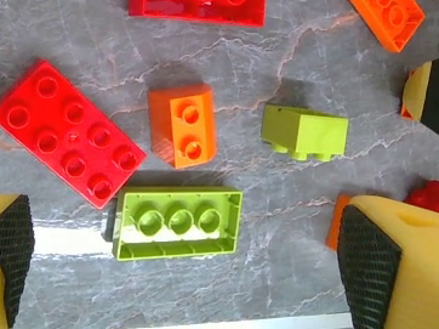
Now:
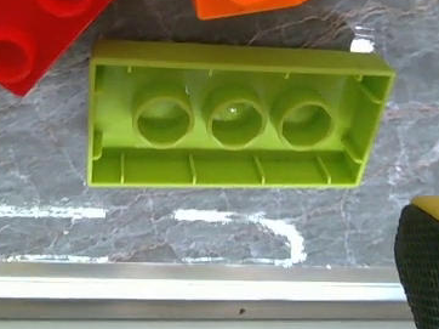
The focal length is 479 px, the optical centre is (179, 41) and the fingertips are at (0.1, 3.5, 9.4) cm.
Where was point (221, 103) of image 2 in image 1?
[174, 212]
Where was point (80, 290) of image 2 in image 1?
out of view
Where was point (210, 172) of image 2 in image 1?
[170, 250]
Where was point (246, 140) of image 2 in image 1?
[184, 231]
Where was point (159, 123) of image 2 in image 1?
[146, 226]
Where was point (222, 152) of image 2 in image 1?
[173, 242]
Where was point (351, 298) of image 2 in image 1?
out of view
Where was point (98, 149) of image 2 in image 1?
[122, 241]
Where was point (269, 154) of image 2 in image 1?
[194, 242]
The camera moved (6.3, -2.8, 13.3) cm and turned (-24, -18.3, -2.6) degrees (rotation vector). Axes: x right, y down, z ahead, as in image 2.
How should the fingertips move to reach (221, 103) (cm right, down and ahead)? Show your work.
Match in image 1: (174, 212)
Lens distortion: small
With the camera's turn undone = (174, 212) rotated by (24, 18.3, 2.6) degrees = (327, 9)
Parallax in x = 327 − 221 = 106 px
Pixels from centre = 327 − 179 = 148 px
Depth = (focal length × move right − pixels from centre × move ahead) ÷ parallax = (479 × 6.3 − 148 × 13.3) ÷ 106 = (3017.7 − 1968.4) ÷ 106 = 1049.3 ÷ 106 = 9.9 cm
Right of the camera = (x − centre x) × depth ÷ focal length = (221 − 179) × 9.9 ÷ 479 = 0.9 cm
Down from the camera = (y − centre y) × depth ÷ focal length = (103 − 41) × 9.9 ÷ 479 = 1.3 cm
From the fingertips = (right, down, depth) − fingertips = (0.9, 1.3, 9.9) − (0.1, 3.5, 9.4) = (0.8, -2.2, 0.5) cm
Would the fingertips close on that exact spot? maybe
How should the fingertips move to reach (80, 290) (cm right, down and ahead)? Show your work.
Match in image 1: out of view, so can't triangulate
Estimated depth ≈ 14.6 cm
Right of the camera = (x − centre x) × depth ÷ focal length = (80 − 179) × 14.6 ÷ 479 = -3.0 cm
Down from the camera = (y − centre y) × depth ÷ focal length = (290 − 41) × 14.6 ÷ 479 = 7.6 cm
From the fingertips = (right, down, depth) − fingertips = (-3.0, 7.6, 14.6) − (0.1, 3.5, 9.4) = (-3.1, 4.1, 5.2) cm
Would the fingertips close on that exact spot? no
